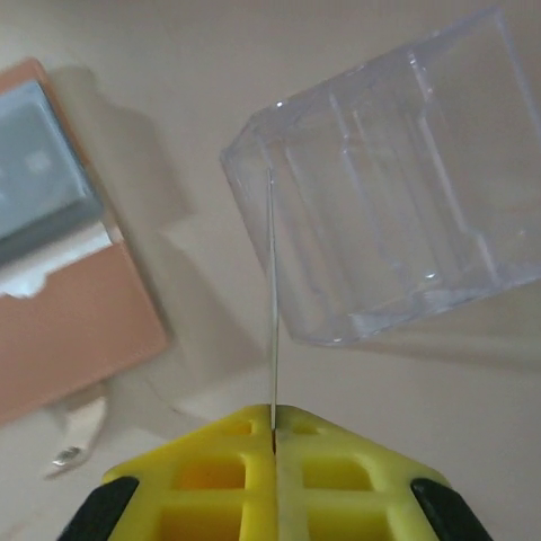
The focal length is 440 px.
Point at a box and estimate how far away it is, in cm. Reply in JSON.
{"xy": [406, 242], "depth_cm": 22.8}
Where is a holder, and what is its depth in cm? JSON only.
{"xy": [34, 260], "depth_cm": 21.8}
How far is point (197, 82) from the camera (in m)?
0.22
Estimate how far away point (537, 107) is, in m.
0.23
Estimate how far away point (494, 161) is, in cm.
22.7
